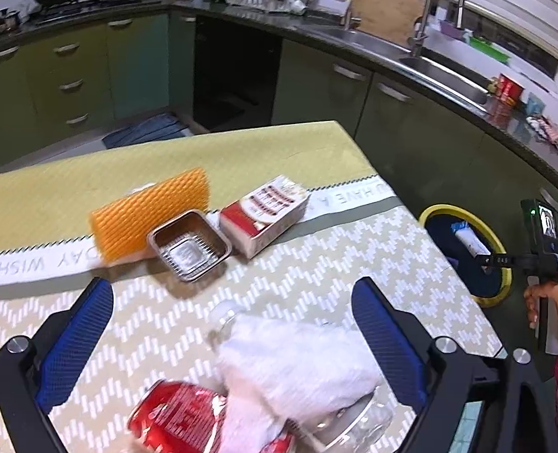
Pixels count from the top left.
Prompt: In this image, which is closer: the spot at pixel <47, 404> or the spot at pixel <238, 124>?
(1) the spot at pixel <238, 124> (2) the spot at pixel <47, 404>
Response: 2

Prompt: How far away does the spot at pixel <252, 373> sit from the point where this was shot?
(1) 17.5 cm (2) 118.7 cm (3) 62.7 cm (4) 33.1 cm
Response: 1

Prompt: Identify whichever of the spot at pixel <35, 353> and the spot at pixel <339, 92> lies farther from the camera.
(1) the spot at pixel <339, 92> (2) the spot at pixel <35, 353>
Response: 1

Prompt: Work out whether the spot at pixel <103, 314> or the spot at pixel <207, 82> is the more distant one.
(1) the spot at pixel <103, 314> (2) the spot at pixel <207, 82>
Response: 2

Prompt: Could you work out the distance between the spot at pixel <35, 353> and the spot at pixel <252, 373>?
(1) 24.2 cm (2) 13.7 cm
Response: 2

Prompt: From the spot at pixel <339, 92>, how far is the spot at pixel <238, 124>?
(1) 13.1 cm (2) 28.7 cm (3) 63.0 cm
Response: 3

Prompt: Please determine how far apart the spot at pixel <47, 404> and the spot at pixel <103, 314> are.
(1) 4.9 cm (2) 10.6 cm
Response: 1

